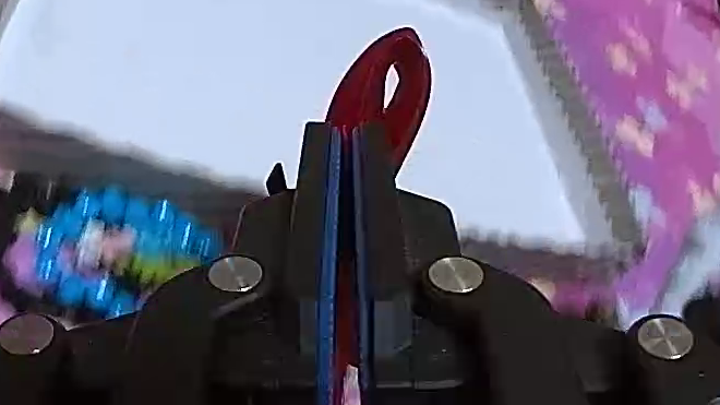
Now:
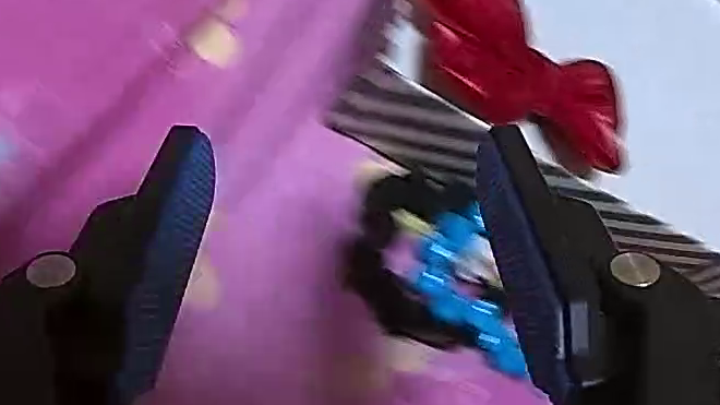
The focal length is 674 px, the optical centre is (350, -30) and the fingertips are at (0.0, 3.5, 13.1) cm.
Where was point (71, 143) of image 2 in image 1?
out of view
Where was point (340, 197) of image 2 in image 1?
out of view
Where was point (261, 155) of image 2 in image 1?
out of view
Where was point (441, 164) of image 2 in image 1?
[53, 165]
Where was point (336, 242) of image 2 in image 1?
out of view
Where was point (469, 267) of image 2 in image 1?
[85, 253]
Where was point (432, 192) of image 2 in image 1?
[47, 191]
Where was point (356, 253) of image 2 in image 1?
out of view
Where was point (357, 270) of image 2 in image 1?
out of view
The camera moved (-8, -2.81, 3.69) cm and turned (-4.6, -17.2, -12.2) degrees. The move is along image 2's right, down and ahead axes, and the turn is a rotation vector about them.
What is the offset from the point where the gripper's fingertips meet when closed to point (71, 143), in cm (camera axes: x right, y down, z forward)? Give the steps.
Match in image 1: out of view, so can't triangulate
Estimated depth ≈ 16.6 cm
Right of the camera ≈ -7.5 cm
Down from the camera ≈ 4.6 cm
Offset = (right, down, depth) − fingertips = (-7.5, 4.6, 16.6) − (0.0, 3.5, 13.1) = (-7.5, 1.1, 3.5) cm
Between the fingers? no
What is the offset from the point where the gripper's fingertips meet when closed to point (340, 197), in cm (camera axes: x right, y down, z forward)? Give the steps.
Match in image 1: out of view, so can't triangulate
Estimated depth ≈ 19.7 cm
Right of the camera ≈ -0.3 cm
Down from the camera ≈ 6.9 cm
Offset = (right, down, depth) − fingertips = (-0.3, 6.9, 19.7) − (0.0, 3.5, 13.1) = (-0.3, 3.4, 6.6) cm
Between the fingers? no
